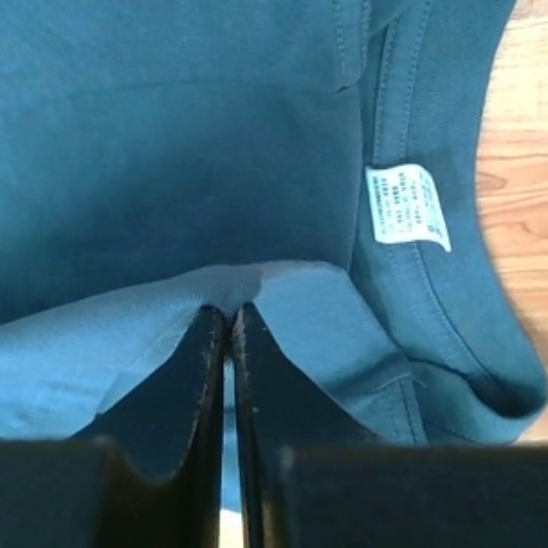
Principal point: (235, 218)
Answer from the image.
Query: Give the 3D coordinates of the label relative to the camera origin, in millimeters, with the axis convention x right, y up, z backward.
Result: 54, 6, -221
